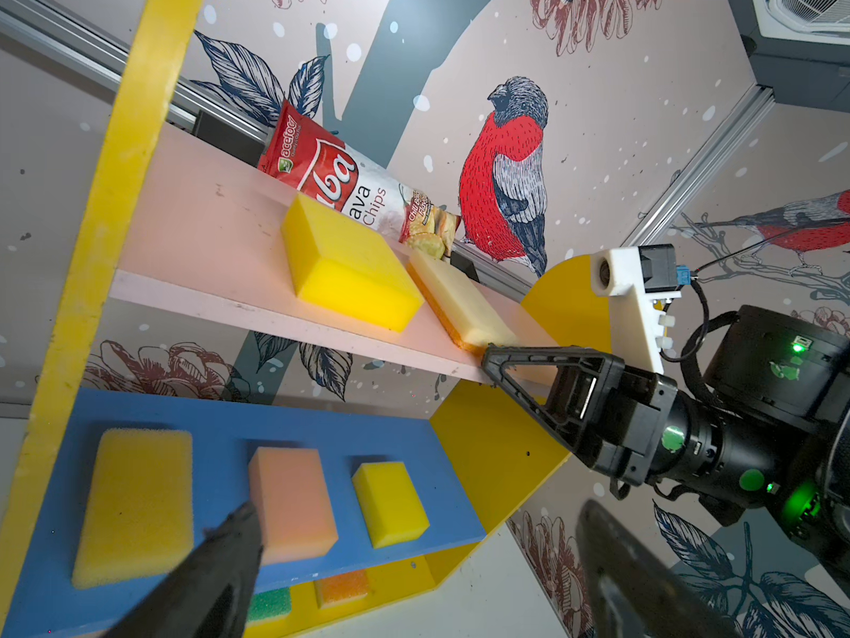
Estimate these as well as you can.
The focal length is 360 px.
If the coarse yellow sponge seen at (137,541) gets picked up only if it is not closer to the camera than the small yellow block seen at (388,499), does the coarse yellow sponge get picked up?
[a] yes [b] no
[b] no
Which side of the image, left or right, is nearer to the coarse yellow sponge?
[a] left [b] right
[a] left
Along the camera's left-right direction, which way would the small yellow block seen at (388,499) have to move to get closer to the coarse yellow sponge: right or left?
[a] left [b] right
[a] left
